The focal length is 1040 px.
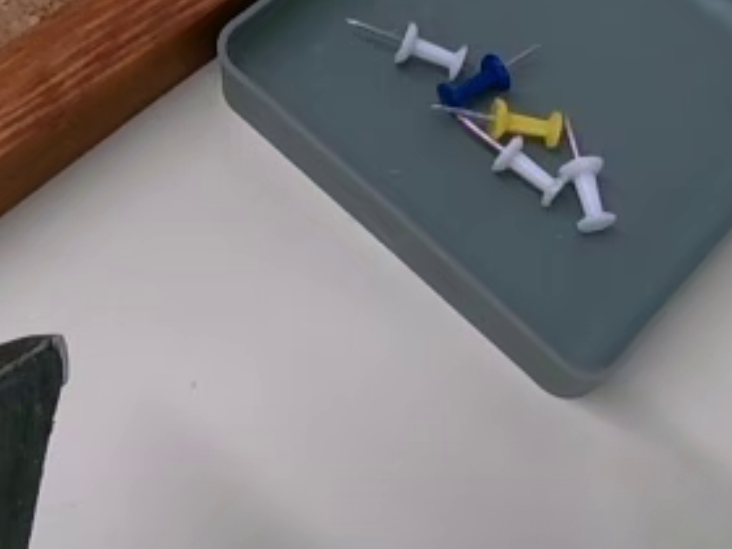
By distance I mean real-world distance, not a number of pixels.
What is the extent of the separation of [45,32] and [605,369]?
10.8cm

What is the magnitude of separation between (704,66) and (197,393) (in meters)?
0.12

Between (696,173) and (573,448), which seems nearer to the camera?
(573,448)

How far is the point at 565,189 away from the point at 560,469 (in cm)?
5.1

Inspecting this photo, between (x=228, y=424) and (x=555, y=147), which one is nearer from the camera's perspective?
(x=228, y=424)

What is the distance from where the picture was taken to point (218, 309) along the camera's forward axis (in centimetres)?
16.9

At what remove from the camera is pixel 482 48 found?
0.20 meters

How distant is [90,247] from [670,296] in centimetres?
9.7

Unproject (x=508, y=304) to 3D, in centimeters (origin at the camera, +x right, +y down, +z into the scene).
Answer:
(2.4, 0.5, 17.6)

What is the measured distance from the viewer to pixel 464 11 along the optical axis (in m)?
0.20

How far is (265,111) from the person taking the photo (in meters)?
0.18

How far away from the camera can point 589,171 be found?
185mm

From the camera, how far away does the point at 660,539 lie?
0.16 metres

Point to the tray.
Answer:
(725,19)

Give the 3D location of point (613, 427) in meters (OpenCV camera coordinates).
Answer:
(0.040, 0.025, 0.170)

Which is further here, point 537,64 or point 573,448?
point 537,64

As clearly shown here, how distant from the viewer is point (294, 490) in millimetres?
160

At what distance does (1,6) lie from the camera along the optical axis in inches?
7.06
